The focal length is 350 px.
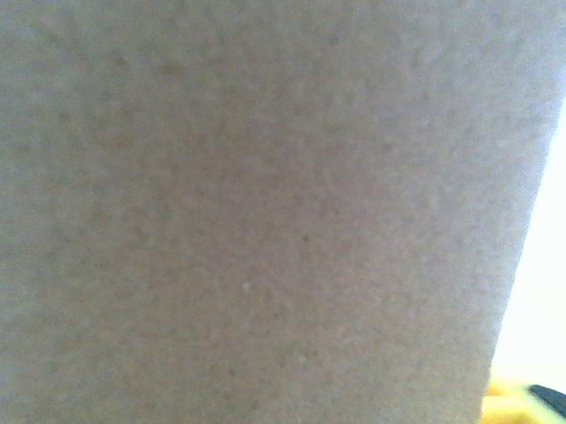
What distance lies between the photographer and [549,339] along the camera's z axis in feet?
0.56

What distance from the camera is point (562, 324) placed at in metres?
0.16

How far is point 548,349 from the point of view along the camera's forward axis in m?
0.17

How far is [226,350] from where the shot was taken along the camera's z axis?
38 millimetres

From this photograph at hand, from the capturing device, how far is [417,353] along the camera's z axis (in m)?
0.04

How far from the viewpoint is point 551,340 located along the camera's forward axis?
0.559ft

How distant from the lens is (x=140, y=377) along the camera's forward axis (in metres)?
0.04

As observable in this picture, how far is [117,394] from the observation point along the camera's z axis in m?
0.04
